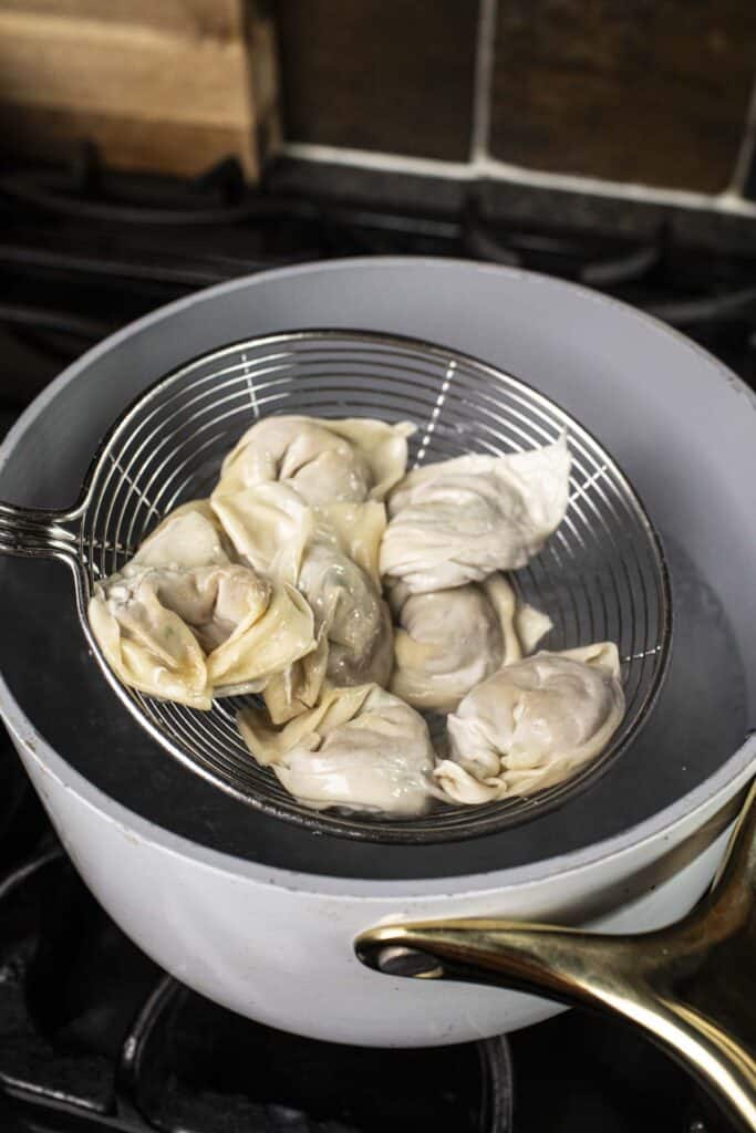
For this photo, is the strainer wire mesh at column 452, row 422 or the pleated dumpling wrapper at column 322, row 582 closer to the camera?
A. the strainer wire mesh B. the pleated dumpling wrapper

B

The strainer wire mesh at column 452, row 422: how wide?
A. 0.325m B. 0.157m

B

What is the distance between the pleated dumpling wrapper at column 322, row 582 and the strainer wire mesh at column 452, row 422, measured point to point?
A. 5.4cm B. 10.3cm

B

